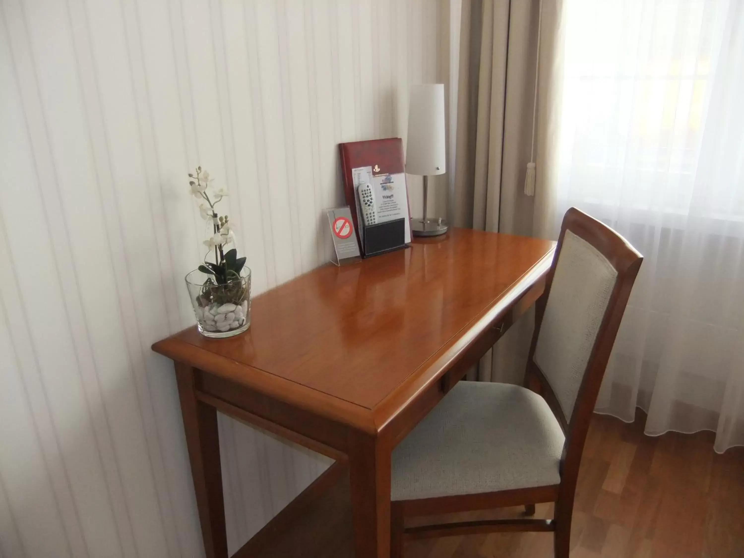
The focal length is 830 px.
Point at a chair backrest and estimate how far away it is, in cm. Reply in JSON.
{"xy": [579, 321], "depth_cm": 171.7}
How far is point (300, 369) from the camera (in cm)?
159.2
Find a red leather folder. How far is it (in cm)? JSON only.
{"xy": [369, 158], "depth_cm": 214.2}
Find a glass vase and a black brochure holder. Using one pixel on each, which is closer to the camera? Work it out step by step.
Glass vase: pixel (220, 303), depth ≈ 167.8 cm
Black brochure holder: pixel (385, 237), depth ≈ 216.0 cm
Depths: 167.8 < 216.0
Closer: glass vase
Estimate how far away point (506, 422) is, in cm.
183.3
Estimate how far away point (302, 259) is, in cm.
203.3
